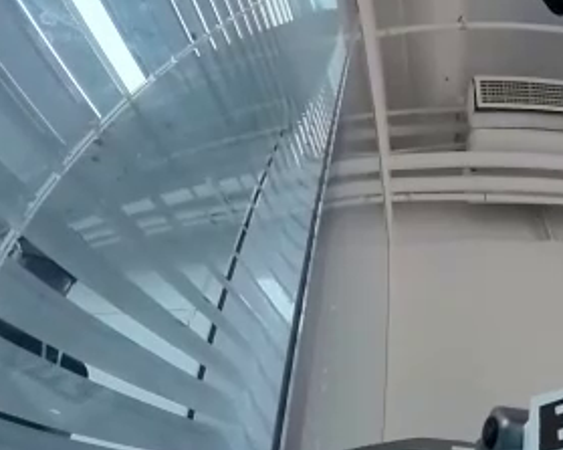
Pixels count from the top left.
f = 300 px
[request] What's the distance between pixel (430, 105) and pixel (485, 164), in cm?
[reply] 76.1 centimeters
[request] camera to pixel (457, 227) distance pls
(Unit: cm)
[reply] 196.5 centimeters
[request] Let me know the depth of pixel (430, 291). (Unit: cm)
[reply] 164.3 centimeters
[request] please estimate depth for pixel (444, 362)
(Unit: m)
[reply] 1.305 meters
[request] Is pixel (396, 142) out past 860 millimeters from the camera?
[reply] yes
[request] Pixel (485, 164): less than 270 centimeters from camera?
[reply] yes
